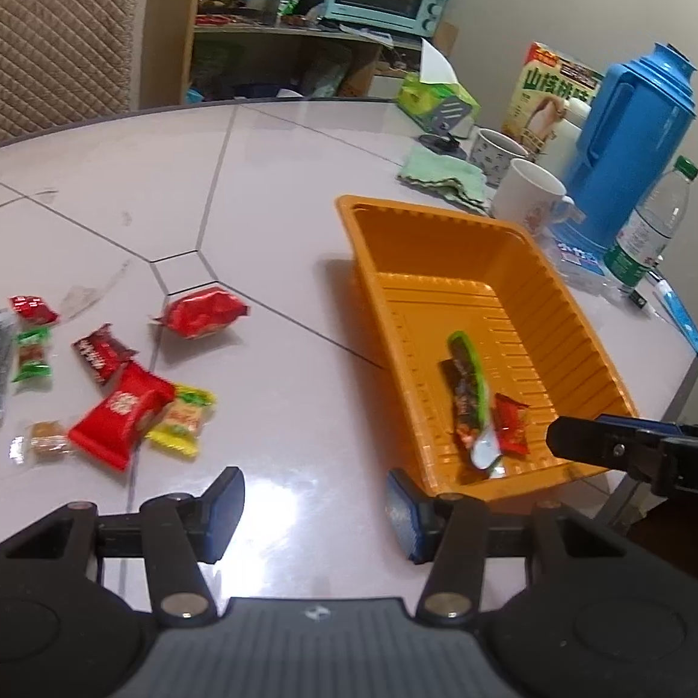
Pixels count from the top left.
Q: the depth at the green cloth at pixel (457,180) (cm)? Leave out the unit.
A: 53.4
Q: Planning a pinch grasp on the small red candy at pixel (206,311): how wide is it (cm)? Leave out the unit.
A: 3.2
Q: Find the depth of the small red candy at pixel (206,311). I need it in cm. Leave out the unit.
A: 30.8
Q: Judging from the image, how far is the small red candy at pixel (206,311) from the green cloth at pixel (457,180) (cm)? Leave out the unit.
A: 40.2
